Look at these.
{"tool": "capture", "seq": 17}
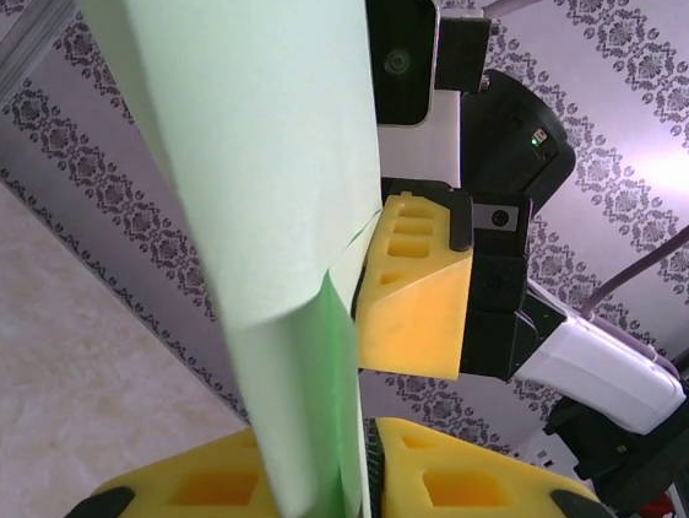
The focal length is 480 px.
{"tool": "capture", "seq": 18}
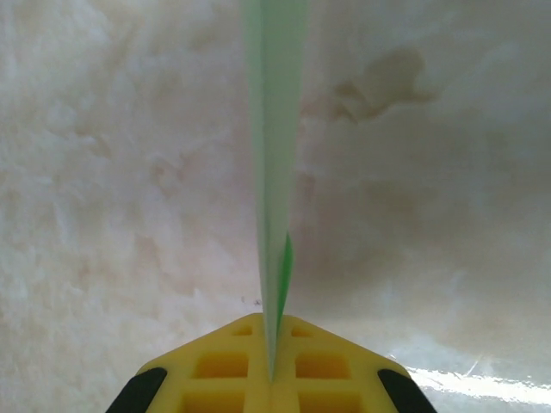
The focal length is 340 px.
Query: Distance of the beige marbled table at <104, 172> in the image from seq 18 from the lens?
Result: 25.6cm
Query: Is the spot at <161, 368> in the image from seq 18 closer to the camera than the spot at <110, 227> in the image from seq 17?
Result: yes
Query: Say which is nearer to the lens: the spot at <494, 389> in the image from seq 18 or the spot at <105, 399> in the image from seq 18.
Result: the spot at <494, 389> in the image from seq 18
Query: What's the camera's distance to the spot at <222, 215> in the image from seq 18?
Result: 20.1cm
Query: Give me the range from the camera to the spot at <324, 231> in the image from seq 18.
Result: 17.0cm
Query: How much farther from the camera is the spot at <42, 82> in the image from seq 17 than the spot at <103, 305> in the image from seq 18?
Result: 46.6cm
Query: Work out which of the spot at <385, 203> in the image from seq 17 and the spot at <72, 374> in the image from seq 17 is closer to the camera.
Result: the spot at <385, 203> in the image from seq 17
